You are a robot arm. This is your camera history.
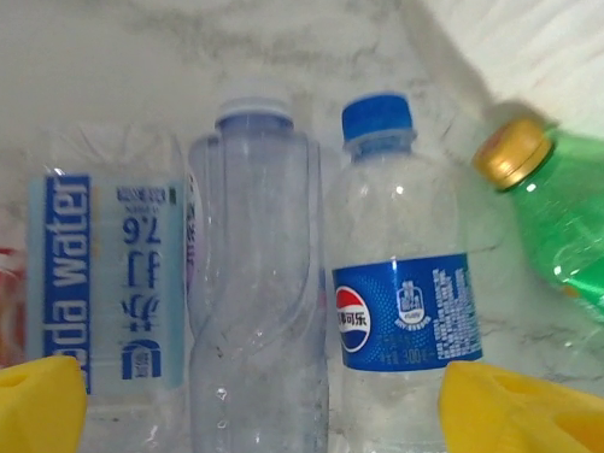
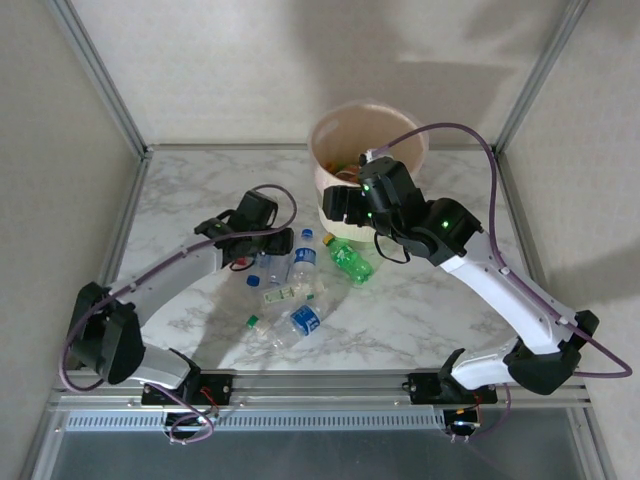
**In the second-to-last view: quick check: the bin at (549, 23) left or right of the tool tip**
right

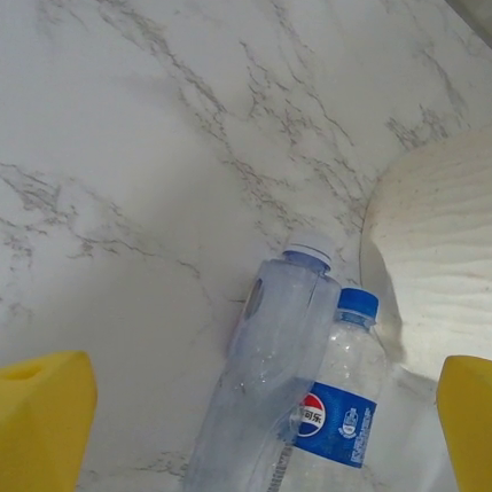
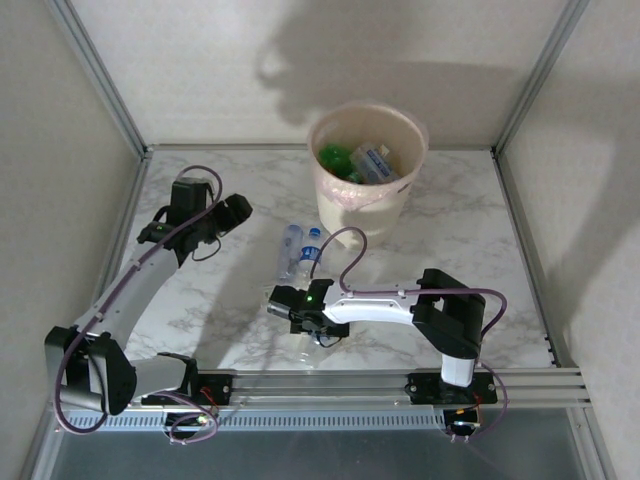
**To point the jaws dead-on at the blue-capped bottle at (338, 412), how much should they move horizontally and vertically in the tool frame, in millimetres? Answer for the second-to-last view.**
44 to the right, 158 down

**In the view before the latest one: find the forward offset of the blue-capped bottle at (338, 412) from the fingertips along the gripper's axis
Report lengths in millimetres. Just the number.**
120

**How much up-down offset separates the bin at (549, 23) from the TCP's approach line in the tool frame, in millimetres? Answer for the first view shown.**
57 up

